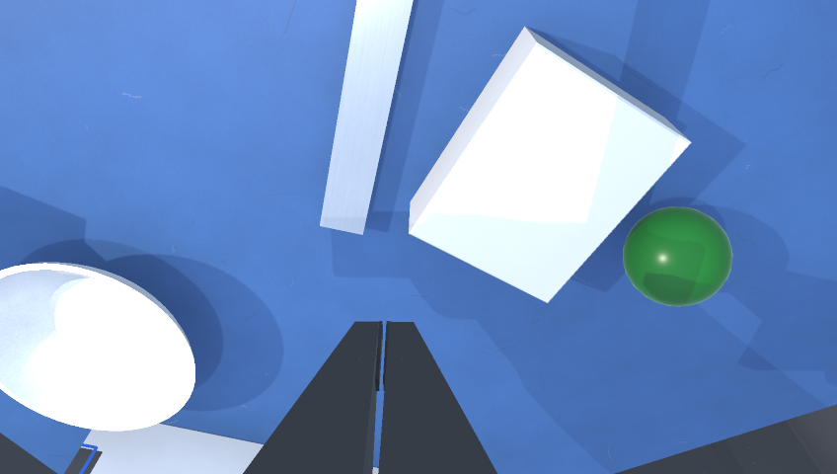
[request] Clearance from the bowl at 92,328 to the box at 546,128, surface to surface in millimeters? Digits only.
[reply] 106
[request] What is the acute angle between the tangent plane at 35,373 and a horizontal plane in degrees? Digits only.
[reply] 48
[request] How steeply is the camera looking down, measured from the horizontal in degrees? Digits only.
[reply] 59
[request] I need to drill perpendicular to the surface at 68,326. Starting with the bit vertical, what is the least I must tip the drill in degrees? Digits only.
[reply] 0
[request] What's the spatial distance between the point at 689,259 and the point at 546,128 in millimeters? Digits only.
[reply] 73
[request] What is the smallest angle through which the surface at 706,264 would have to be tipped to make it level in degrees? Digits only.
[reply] 25
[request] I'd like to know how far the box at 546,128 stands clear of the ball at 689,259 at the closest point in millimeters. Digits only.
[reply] 14
